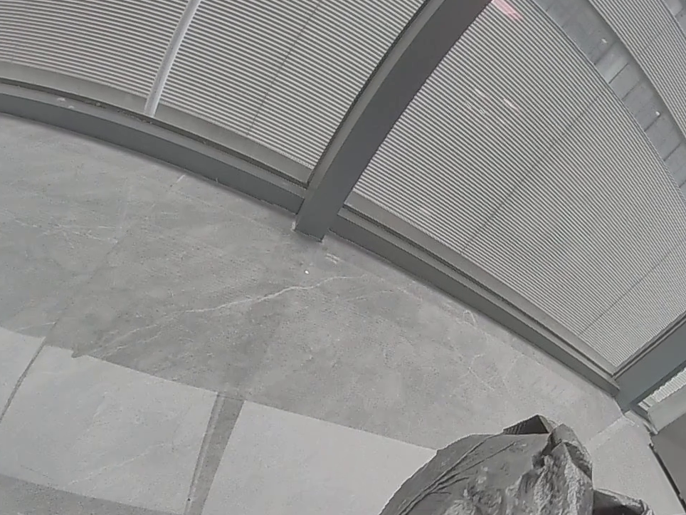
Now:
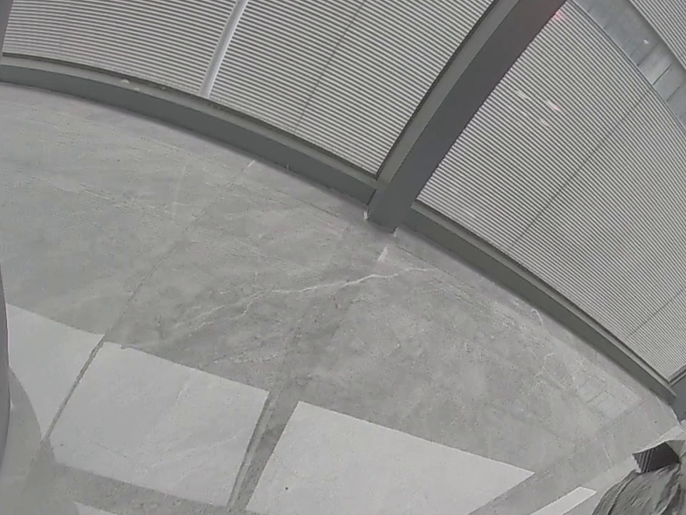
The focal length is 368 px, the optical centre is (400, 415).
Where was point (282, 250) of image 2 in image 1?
[202, 268]
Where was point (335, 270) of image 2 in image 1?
[254, 284]
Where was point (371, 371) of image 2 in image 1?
[281, 384]
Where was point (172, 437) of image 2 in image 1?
[87, 456]
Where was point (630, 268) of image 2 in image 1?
[565, 266]
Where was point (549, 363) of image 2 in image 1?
[477, 364]
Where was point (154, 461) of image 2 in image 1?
[71, 479]
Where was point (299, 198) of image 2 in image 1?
[225, 212]
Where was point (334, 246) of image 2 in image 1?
[255, 259]
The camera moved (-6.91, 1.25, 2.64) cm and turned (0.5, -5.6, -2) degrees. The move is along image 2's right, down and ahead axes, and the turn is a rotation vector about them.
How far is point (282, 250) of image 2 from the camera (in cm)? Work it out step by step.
In image 1: (202, 268)
Lens distortion: too large to triangulate
Depth ≈ 48.4 cm
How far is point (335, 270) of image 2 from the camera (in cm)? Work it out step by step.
In image 1: (254, 284)
Lens distortion: too large to triangulate
Depth ≈ 52.5 cm
